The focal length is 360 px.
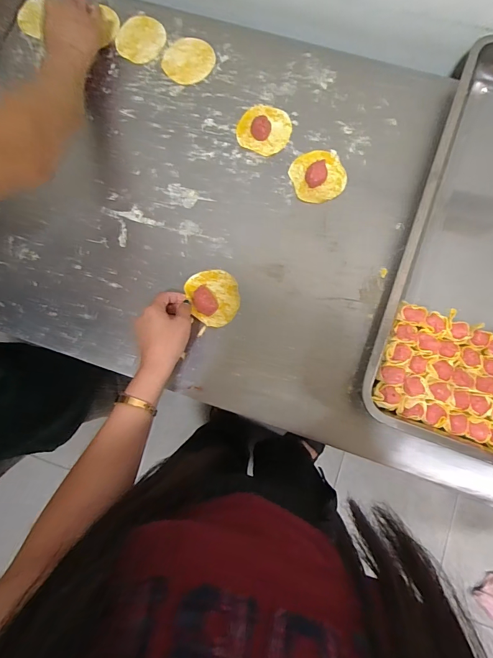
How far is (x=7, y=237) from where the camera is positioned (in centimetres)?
56.5

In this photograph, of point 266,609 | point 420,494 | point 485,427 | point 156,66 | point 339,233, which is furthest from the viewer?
point 420,494

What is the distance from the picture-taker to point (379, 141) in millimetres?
553

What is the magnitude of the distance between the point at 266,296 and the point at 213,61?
40.3 centimetres

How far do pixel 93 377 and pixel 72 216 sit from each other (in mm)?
349

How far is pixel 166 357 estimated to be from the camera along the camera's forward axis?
0.44 meters

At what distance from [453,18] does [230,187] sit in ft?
1.35

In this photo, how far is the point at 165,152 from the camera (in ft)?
1.90

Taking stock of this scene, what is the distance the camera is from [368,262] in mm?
524

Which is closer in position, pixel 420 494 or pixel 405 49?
pixel 405 49

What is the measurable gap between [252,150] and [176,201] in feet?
0.47

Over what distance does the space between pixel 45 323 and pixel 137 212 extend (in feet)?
0.69

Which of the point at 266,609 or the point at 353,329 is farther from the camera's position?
the point at 353,329

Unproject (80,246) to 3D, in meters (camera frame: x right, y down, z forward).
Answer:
(-0.248, -0.125, 0.565)

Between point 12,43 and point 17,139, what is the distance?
0.38m

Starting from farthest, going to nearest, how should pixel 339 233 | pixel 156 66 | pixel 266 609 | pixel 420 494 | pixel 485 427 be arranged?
pixel 420 494 → pixel 156 66 → pixel 339 233 → pixel 485 427 → pixel 266 609

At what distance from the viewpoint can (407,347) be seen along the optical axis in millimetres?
472

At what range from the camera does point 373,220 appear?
53.4 centimetres

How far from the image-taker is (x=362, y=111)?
1.841 ft

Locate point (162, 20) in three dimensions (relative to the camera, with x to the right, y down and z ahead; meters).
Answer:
(-0.137, -0.511, 0.607)

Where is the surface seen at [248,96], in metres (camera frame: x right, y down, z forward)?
(0.006, -0.372, 0.580)

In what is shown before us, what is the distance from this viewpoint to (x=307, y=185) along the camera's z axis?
0.55m

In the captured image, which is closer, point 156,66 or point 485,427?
point 485,427
